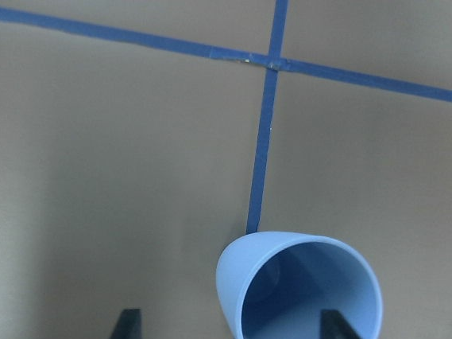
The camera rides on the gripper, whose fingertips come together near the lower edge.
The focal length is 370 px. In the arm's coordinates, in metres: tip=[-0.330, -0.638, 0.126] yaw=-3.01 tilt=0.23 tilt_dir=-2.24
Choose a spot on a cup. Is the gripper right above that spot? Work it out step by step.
Cup: pixel (278, 278)
Where the gripper would land: (191, 275)
Error right in the image ≈ 0.066 m
Error up in the image ≈ -0.005 m
Image right, in the arm's axes = (cos(yaw), sin(yaw)) = (cos(-3.01), sin(-3.01)) = (-0.991, -0.131)
Image up, in the arm's axes = (-sin(yaw), cos(yaw)) = (0.131, -0.991)
Move = error right × image right + error up × image up = 0.066 × (-0.991, -0.131) + (-0.005) × (0.131, -0.991) = (-0.066, -0.004) m
Target = tip + move = (-0.330, -0.638) + (-0.066, -0.004) = (-0.396, -0.642) m
Distance to move = √((-0.066)² + (-0.004)²) = 0.066 m
Lined up (within 0.02 m)? 0.066 ≥ 0.02, so no
